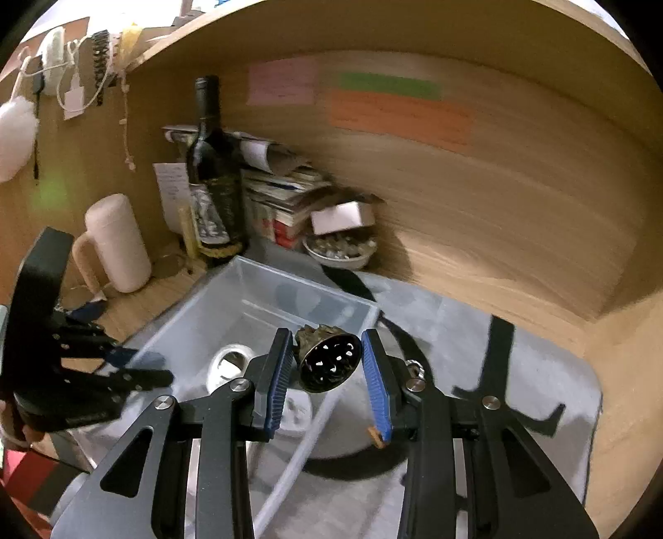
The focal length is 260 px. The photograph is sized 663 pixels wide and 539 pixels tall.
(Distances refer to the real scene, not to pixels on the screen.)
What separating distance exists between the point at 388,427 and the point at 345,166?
374 mm

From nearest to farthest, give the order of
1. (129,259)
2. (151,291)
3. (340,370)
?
(340,370) < (129,259) < (151,291)

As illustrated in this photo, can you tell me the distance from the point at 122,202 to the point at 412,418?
0.403 meters

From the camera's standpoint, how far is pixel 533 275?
0.287m

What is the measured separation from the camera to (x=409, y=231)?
1.221ft

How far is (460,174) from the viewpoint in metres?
0.287

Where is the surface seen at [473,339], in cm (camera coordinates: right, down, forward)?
(18.8, 8.2, 28.0)

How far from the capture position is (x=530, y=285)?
0.296 meters

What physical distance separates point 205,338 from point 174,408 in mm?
205

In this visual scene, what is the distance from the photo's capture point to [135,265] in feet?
1.044

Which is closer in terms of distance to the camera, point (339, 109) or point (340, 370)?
point (340, 370)

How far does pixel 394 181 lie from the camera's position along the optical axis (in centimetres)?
34.4

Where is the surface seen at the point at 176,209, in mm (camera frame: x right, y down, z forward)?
(-268, -118, 395)

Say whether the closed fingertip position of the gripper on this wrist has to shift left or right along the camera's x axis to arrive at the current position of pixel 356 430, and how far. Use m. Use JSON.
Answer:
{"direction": "right", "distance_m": 0.028}

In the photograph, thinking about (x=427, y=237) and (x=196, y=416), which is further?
(x=427, y=237)

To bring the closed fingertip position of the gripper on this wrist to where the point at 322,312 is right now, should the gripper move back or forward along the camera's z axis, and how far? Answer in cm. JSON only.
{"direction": "forward", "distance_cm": 13.0}

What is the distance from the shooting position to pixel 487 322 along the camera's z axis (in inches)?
11.69

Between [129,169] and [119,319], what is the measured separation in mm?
241

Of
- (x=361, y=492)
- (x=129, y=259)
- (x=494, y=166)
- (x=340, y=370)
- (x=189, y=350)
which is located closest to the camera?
(x=340, y=370)

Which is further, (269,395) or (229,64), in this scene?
(229,64)

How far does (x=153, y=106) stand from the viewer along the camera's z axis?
28.6 centimetres

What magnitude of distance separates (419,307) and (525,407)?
0.650ft

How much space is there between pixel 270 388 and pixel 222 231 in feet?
0.908

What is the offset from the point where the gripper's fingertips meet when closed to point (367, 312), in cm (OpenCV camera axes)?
(3.7, -0.2, 10.1)

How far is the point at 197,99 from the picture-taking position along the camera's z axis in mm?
221

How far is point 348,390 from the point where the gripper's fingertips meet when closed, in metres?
0.133

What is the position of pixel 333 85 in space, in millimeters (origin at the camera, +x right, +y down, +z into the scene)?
(12, -279, 303)
